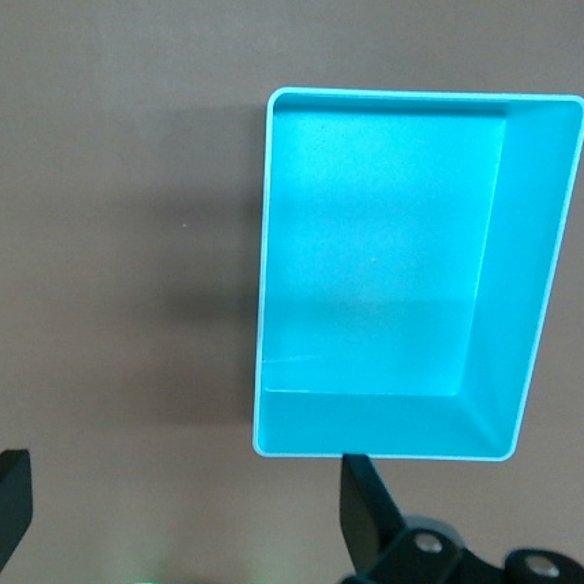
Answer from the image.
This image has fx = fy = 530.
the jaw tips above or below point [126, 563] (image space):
above
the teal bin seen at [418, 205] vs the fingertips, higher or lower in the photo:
higher
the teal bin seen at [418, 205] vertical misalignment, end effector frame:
up by 9 cm
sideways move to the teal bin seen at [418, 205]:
right by 20 cm
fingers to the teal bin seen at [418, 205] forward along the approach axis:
36 cm
